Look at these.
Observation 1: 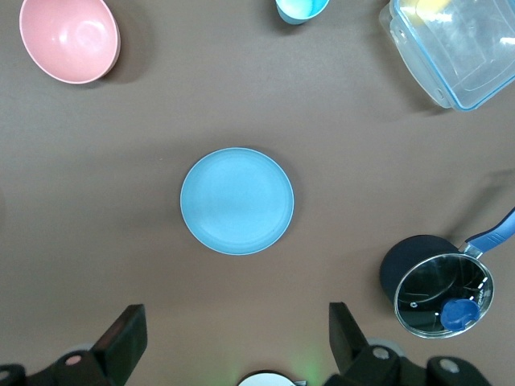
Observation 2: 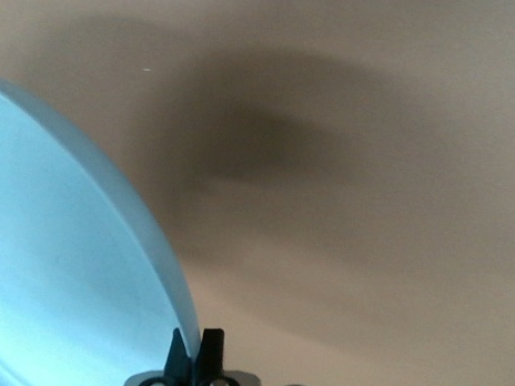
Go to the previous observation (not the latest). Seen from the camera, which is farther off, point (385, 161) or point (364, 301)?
That would be point (364, 301).

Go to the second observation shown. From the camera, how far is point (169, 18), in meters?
Estimated at 0.228 m.

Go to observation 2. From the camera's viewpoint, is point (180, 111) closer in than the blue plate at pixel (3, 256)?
No.

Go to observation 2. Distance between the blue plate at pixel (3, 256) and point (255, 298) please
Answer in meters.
My estimate is 0.183 m.

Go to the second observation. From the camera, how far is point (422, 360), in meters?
Approximately 0.299 m.

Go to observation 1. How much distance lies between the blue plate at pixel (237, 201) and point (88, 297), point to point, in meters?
Around 0.370 m.

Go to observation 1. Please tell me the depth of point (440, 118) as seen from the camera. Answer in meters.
About 0.530 m.

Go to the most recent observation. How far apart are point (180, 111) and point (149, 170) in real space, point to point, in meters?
Straight line: 0.055 m.

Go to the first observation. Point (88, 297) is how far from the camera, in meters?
Its depth is about 0.628 m.

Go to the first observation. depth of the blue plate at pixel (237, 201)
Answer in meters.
About 0.569 m from the camera.

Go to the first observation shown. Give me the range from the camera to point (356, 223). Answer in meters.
The depth is 0.584 m.

